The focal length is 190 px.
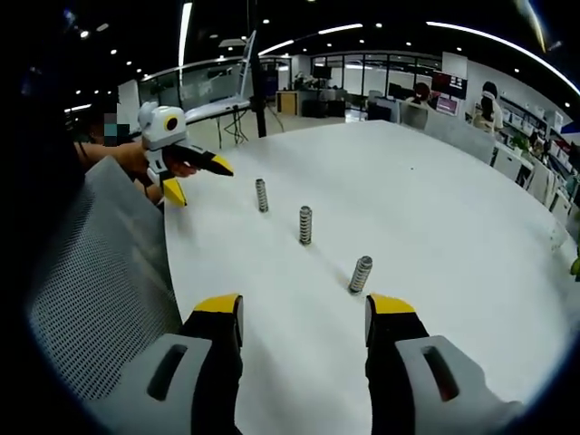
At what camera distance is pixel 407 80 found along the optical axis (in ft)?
11.348

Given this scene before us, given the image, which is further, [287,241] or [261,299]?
[287,241]

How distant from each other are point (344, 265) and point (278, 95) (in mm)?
5315

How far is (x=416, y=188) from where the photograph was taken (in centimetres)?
37.2

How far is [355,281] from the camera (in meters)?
0.189

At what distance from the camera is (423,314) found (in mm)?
160

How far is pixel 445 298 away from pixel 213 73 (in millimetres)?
6043

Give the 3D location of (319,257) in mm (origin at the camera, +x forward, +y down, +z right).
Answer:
(242, 55, 28)

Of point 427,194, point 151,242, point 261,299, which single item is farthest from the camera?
point 427,194

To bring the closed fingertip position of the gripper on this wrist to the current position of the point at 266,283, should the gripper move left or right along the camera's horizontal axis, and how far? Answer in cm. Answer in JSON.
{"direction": "left", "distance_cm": 4.0}

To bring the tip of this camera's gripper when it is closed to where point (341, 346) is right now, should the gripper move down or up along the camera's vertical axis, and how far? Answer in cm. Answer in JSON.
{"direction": "down", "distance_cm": 6.5}

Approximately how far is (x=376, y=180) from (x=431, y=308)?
304 millimetres

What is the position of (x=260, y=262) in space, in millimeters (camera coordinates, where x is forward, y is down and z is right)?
(241, 61, -48)

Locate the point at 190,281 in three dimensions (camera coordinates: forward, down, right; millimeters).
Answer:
(216, 88, -141)

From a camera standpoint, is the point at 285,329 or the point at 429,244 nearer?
the point at 285,329

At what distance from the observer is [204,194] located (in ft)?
1.273

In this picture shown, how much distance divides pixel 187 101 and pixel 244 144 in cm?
528.0

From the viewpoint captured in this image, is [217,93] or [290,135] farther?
[217,93]

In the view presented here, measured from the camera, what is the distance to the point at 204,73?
380.9 cm

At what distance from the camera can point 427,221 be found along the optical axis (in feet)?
0.932

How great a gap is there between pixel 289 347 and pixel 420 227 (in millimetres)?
269

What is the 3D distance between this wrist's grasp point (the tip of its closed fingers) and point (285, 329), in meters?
0.071

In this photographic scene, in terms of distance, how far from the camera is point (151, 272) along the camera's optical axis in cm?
22.4

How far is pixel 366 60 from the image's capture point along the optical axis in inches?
154.76

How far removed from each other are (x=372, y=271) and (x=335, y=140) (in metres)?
0.545

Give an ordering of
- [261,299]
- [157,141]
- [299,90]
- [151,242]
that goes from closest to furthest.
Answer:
[261,299], [157,141], [151,242], [299,90]

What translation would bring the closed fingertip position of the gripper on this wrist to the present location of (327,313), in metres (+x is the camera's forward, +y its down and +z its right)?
(0.056, 0.041, 0.028)
